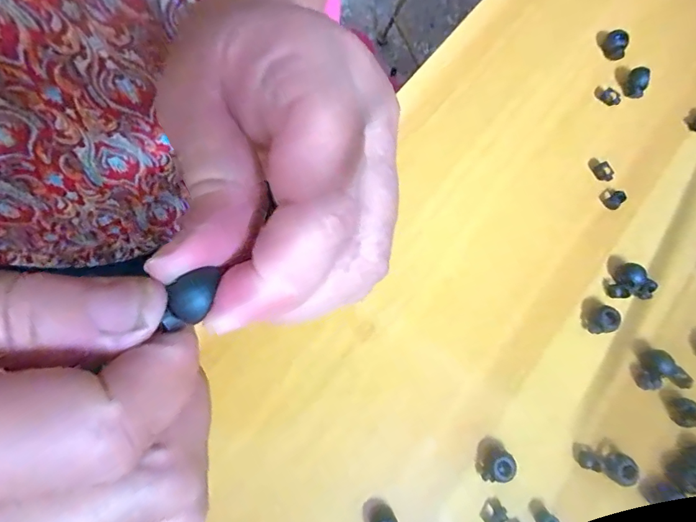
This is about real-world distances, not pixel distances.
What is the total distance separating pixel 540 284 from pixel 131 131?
0.26 meters

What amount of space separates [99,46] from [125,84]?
0.81 inches

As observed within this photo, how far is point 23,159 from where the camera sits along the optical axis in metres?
0.22

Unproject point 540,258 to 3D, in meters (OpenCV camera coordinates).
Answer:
(0.132, -0.001, 0.286)

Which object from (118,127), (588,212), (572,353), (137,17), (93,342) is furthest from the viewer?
(588,212)

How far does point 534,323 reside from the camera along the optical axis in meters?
0.27

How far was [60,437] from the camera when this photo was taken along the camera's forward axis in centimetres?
8.2

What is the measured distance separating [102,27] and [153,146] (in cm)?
7.3

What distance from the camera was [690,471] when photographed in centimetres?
23.0

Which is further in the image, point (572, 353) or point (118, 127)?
point (572, 353)

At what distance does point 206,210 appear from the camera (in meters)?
0.11

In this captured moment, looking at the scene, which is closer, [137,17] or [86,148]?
[137,17]

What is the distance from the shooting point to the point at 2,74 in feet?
0.59

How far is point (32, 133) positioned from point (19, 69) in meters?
0.04

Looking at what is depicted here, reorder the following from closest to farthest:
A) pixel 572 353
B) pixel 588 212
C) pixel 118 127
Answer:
pixel 118 127 < pixel 572 353 < pixel 588 212

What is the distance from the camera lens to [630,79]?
298mm

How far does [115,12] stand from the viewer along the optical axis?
0.17 m

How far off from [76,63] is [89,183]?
0.07 m

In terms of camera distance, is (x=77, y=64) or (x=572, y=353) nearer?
(x=77, y=64)

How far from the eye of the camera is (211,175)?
11.6 centimetres

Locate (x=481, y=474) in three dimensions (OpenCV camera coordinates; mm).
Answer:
(73, 116, 230)

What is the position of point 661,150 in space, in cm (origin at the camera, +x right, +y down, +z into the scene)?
(22.1, -7.8, 29.2)

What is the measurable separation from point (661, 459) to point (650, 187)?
0.17 metres
